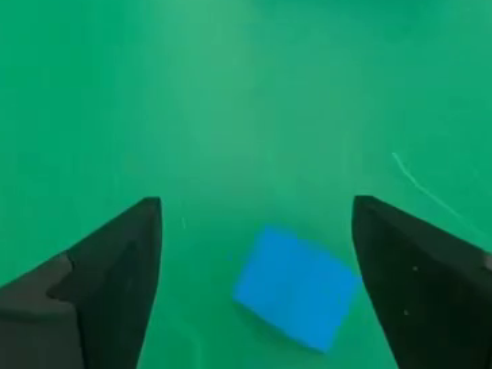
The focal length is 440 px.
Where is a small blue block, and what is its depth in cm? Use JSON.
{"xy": [293, 289], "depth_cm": 16.2}
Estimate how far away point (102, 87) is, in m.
0.191
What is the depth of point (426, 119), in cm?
18.1
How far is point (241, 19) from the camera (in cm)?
19.8
